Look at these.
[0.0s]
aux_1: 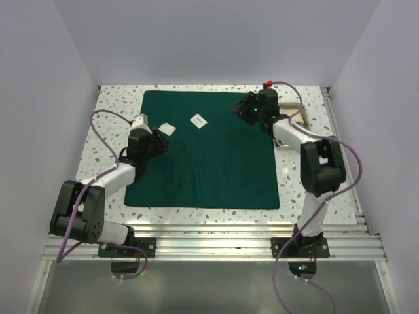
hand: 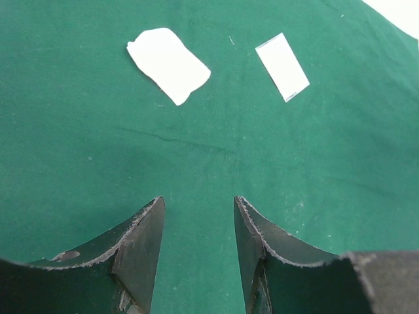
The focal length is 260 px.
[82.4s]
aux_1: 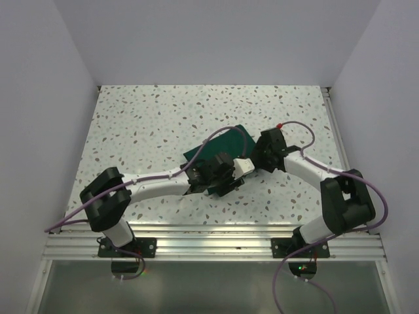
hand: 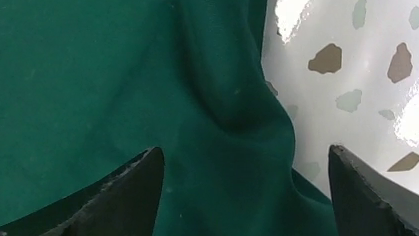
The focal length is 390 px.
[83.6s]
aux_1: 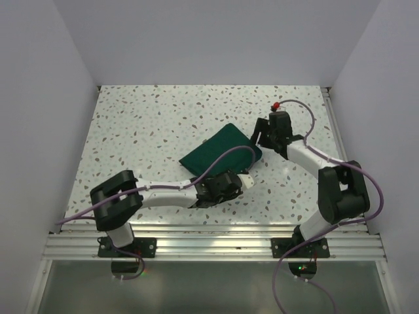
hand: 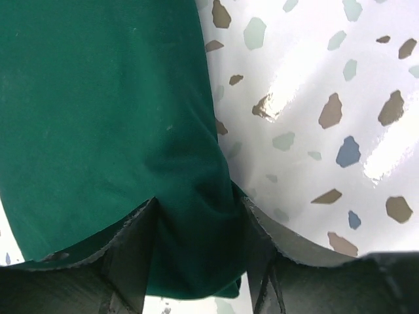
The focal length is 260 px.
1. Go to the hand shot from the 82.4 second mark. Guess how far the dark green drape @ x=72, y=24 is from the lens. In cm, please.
17.4
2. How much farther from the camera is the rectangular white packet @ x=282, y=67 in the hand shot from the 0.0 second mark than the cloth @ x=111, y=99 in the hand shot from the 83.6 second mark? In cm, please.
13.4
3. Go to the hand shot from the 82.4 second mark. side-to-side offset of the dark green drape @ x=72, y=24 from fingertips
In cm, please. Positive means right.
-7.9
